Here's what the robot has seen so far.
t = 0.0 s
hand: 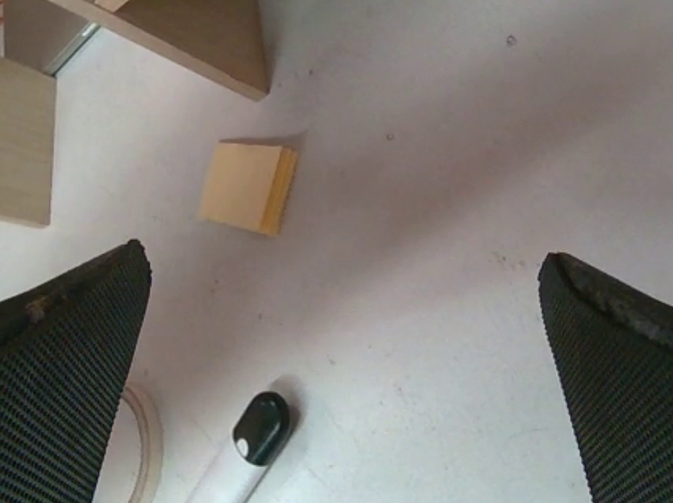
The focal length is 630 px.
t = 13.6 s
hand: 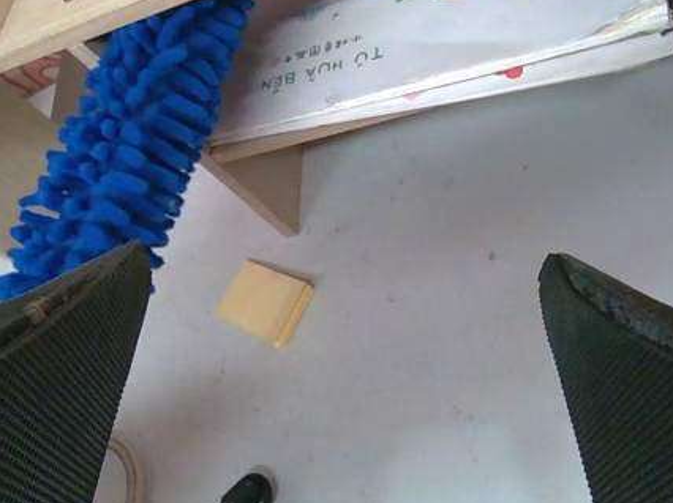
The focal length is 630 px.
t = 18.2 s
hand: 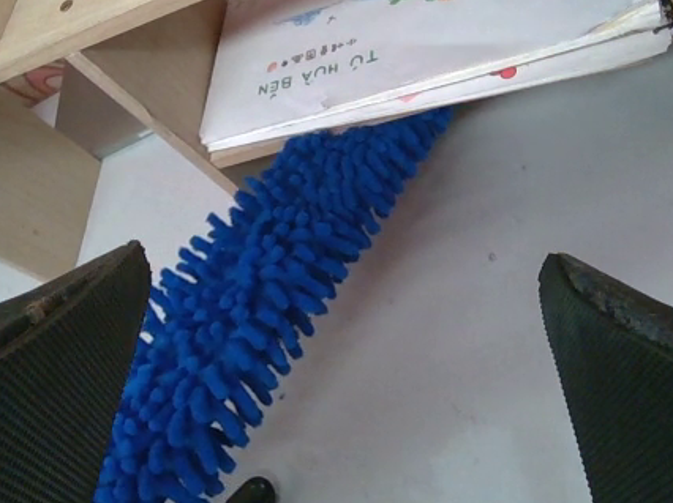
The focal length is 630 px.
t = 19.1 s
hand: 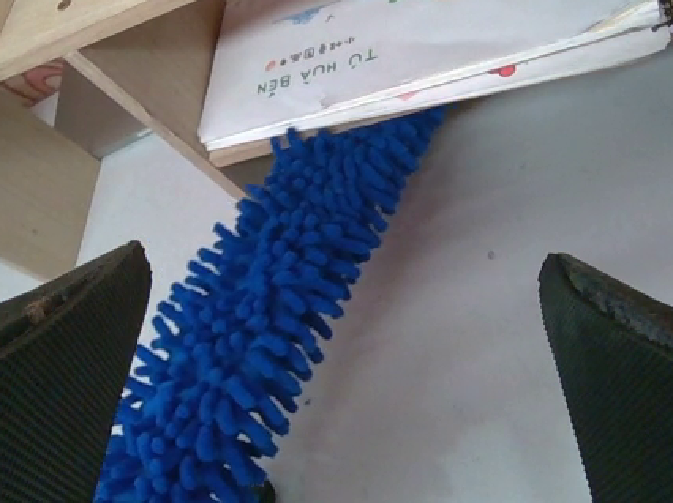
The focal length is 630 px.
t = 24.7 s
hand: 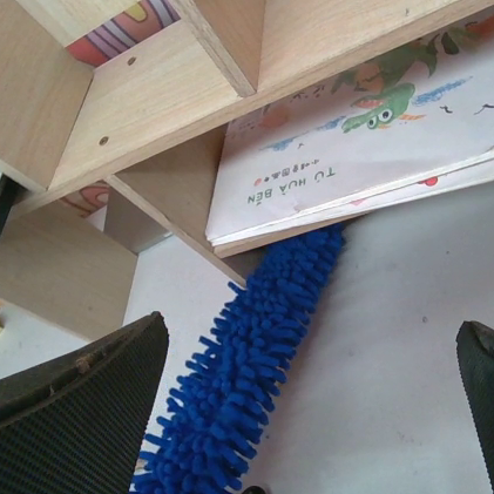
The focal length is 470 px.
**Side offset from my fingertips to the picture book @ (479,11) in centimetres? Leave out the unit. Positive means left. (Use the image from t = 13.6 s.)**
-7.2

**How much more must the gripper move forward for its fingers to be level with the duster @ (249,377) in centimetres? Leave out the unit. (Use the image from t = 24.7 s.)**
9.5

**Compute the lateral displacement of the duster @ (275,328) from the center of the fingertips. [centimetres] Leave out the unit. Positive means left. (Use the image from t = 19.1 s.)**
3.7

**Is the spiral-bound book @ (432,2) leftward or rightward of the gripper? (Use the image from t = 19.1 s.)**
right

